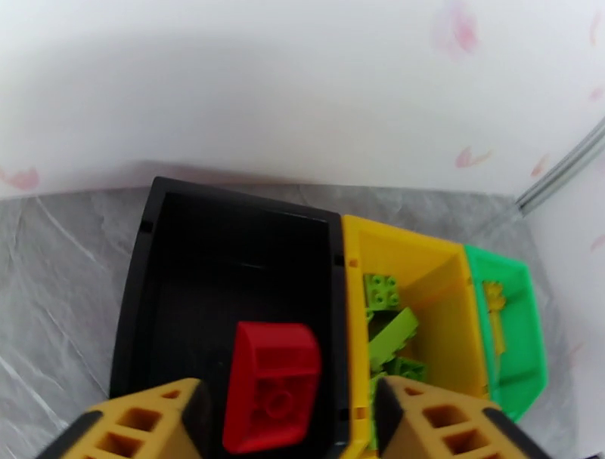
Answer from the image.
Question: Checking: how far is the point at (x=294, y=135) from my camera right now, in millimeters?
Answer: 251 mm.

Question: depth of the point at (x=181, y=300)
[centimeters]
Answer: 21.8 cm.

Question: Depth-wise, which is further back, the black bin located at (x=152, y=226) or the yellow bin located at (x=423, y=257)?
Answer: The yellow bin.

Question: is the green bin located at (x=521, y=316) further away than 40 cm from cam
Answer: No.

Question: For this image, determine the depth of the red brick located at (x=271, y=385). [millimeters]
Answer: 125 mm.

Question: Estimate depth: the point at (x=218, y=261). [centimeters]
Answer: 24.2 cm.

